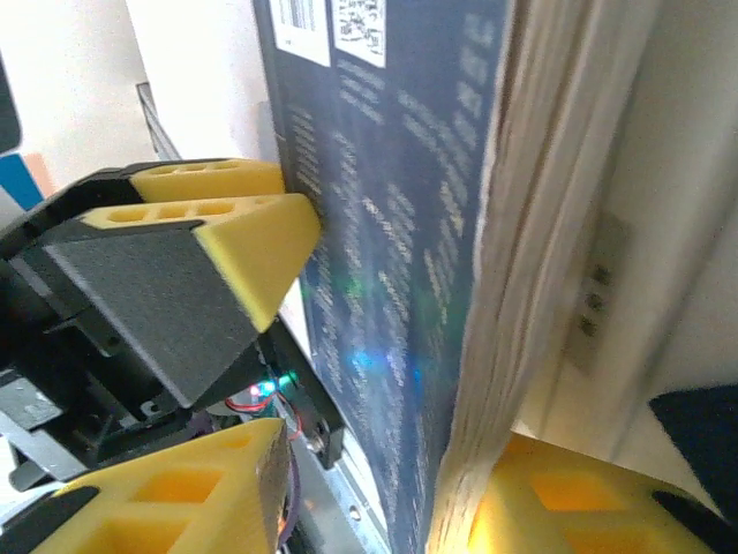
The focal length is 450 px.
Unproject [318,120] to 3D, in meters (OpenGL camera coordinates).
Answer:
(-0.013, 0.041, -0.120)

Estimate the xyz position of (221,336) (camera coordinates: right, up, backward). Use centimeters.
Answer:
(-4.0, -1.6, -12.6)

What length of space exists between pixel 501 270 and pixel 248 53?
14.6 centimetres

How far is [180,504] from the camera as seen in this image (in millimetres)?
60

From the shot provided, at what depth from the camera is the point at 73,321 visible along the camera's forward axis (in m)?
0.124

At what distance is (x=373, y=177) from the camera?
103 millimetres

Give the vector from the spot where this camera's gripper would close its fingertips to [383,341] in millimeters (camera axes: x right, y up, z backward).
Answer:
(3, 16, -32)

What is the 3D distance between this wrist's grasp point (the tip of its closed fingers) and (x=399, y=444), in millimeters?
49

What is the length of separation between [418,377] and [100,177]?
0.458 feet

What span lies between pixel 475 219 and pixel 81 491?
7.0cm

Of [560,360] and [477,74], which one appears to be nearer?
[477,74]

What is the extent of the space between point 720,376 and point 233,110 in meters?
0.211

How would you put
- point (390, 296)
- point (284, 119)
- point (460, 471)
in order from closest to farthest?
point (460, 471) < point (390, 296) < point (284, 119)

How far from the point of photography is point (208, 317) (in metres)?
0.122

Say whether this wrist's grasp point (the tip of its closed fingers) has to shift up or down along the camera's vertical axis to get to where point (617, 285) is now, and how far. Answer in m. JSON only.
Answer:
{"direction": "up", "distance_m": 0.032}

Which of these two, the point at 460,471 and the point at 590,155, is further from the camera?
the point at 460,471

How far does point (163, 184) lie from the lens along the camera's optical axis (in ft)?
0.533

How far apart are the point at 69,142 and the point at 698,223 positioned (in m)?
0.543

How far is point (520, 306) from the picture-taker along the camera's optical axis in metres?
0.065

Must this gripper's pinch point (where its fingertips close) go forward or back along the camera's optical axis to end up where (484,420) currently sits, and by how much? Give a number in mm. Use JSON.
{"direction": "back", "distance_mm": 21}

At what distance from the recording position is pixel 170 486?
0.071 meters

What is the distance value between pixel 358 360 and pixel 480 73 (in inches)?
4.24

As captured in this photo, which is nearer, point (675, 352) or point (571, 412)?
point (675, 352)

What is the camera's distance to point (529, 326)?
6.6 cm

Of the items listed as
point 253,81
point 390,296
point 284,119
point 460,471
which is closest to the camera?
point 460,471

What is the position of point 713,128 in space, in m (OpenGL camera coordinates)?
(0.041, 0.017, -0.053)

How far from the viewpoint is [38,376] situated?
120 millimetres
